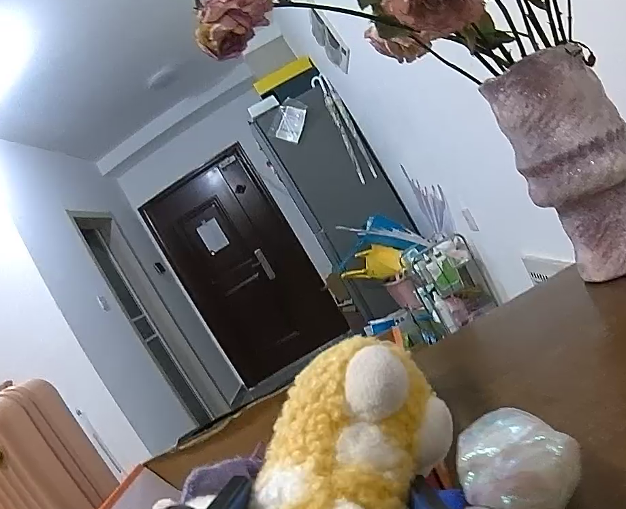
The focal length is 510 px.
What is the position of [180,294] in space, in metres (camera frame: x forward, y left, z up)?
(4.805, 1.278, -0.360)

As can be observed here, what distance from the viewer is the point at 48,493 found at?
489 millimetres

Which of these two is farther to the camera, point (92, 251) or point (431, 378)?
point (92, 251)

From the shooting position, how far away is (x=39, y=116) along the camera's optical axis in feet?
10.39

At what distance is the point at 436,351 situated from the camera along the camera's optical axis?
0.57 meters

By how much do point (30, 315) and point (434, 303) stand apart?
2.25 metres

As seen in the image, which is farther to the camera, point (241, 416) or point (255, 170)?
point (255, 170)

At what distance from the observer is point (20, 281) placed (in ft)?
8.71

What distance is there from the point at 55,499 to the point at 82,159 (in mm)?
4448

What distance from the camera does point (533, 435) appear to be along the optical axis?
0.21 m

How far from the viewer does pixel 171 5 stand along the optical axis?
2934 mm

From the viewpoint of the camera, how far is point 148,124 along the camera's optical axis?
4584mm

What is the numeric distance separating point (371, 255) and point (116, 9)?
83.26 inches

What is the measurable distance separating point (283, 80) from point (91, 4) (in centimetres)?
131.1

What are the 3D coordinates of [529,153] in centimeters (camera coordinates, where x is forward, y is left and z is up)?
(47.9, -21.6, 11.1)

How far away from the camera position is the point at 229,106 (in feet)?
15.70

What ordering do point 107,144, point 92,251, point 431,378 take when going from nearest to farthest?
point 431,378
point 92,251
point 107,144

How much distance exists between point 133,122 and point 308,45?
2.14 meters

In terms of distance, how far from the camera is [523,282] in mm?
1581

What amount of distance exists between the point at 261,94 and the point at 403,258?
155.7cm

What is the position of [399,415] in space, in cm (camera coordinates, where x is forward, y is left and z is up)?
(12.7, -2.3, -4.2)

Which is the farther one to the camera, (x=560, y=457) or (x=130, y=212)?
(x=130, y=212)

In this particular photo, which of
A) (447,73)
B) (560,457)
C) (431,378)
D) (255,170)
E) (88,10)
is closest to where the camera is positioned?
(560,457)
